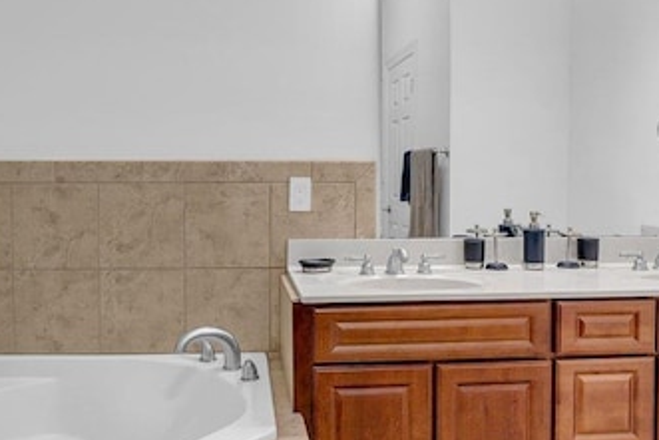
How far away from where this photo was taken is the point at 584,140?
2.60 m

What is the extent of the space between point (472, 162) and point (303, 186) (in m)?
0.61

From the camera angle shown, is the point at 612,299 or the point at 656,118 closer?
the point at 612,299

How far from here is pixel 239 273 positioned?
2403 millimetres

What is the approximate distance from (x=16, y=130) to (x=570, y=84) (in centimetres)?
196

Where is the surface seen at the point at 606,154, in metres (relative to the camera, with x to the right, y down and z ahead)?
(1.00, -0.24, 2.63)

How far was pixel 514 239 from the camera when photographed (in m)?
2.58

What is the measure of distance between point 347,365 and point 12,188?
4.18 feet

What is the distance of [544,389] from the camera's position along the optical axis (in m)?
2.05

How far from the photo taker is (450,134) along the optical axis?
2.49 metres

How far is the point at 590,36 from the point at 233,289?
1.57 metres

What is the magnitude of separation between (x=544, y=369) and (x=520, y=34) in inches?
47.0

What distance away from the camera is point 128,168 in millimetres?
2313

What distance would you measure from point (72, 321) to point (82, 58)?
91cm

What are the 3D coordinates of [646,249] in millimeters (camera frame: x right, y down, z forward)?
(1156, 108, 2686)

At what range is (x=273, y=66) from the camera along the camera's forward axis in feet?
7.91

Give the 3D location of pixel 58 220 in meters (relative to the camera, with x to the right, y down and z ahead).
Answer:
(-0.93, 0.00, 2.29)

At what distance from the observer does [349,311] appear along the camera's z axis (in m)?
1.95

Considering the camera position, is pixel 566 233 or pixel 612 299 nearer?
pixel 612 299

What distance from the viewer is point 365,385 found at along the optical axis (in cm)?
196

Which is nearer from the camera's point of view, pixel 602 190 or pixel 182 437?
pixel 182 437
